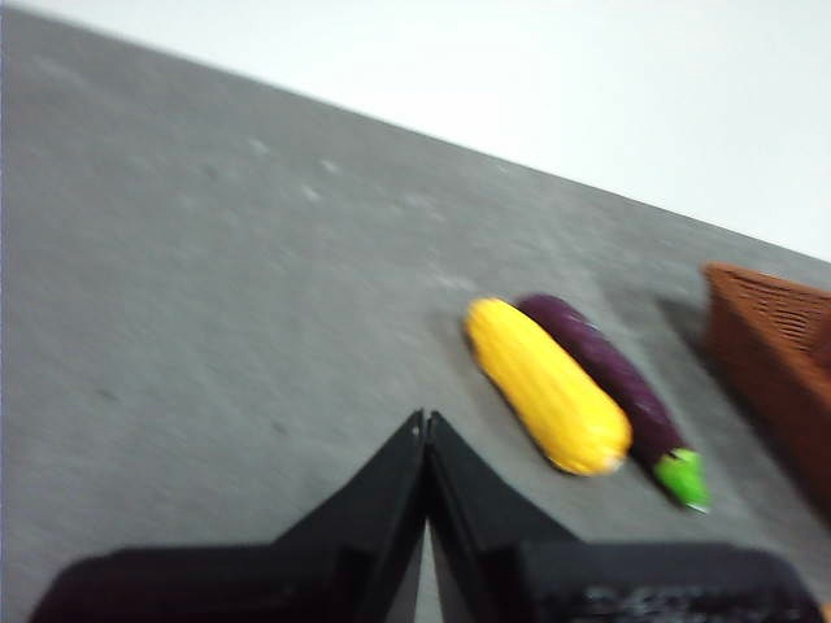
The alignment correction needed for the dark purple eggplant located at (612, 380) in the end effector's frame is 112 millimeters right and 90 millimeters down.
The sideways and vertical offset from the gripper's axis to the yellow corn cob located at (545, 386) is 66 millimeters right and 80 millimeters down.
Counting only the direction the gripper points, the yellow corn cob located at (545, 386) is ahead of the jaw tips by 174 millimeters.
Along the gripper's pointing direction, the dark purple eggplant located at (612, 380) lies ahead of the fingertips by 202 millimeters.
